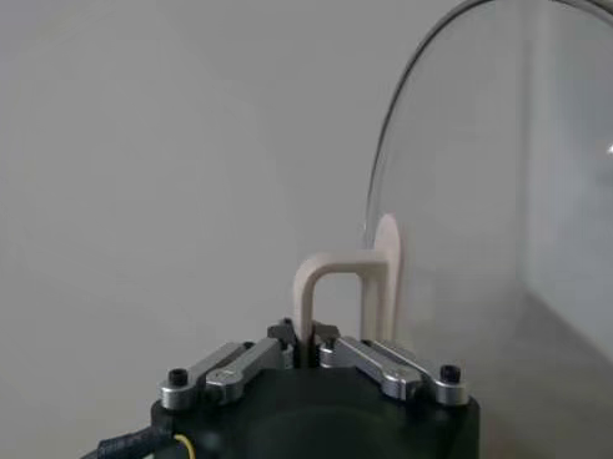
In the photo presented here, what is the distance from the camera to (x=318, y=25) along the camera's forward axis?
553 millimetres

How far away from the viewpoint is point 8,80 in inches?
23.47

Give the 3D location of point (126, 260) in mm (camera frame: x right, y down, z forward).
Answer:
(-304, 52, 673)

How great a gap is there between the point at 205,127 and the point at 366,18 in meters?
0.27

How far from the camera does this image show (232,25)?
1.828ft

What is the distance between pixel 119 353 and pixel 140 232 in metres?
0.24

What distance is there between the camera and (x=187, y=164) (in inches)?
24.39

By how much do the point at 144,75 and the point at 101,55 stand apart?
6.9 centimetres

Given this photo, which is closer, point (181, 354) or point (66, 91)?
point (66, 91)

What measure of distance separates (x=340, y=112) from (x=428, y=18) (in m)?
0.16

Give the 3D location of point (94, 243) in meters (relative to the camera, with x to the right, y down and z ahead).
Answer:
(-0.357, 0.024, 0.665)

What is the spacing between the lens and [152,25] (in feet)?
1.84

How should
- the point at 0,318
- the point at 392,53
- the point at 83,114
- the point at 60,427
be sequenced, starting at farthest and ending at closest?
the point at 60,427, the point at 0,318, the point at 83,114, the point at 392,53

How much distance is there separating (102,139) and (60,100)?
0.277 feet

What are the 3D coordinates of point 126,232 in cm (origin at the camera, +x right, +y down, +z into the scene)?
(-29.7, 0.5, 65.8)

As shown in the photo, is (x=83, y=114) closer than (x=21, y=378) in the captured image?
Yes

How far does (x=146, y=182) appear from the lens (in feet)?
2.07

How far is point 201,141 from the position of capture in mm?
608

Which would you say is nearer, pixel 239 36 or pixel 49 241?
pixel 239 36

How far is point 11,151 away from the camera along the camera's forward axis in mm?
627

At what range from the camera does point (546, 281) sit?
54.6cm

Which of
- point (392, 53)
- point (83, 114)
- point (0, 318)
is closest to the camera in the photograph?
point (392, 53)

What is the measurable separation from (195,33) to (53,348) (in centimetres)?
60.8
